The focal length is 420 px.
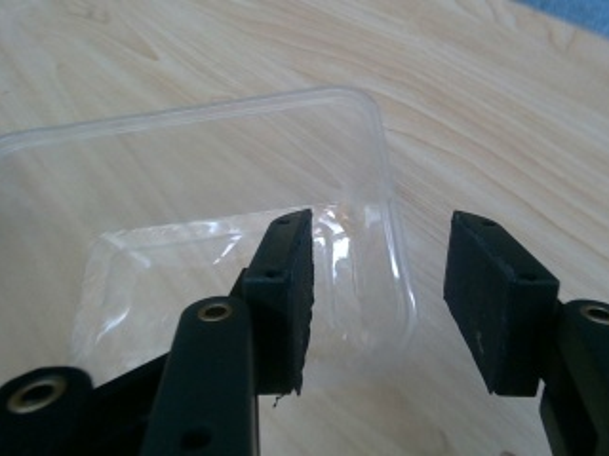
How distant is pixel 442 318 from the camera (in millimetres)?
179

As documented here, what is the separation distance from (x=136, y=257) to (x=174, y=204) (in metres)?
0.035

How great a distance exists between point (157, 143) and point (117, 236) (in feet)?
0.213

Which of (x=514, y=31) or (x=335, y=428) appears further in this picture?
(x=514, y=31)

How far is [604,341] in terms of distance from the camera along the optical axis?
0.059 m

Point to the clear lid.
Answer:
[223, 219]

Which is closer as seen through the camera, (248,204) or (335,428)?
(335,428)

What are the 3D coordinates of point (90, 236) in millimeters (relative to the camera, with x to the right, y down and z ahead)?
(-115, 5, 234)

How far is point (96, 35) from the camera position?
1.081 feet

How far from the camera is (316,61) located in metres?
0.276

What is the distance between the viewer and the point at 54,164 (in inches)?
10.49

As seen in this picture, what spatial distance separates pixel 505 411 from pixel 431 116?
0.523 feet

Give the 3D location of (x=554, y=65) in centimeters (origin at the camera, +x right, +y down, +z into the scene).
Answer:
(15.4, -10.0, 24.1)

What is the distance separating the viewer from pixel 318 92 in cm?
26.1

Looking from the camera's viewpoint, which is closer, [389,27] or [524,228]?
[524,228]

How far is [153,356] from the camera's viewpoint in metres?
0.194

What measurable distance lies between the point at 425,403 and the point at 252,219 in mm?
122

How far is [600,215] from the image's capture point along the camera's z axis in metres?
0.189
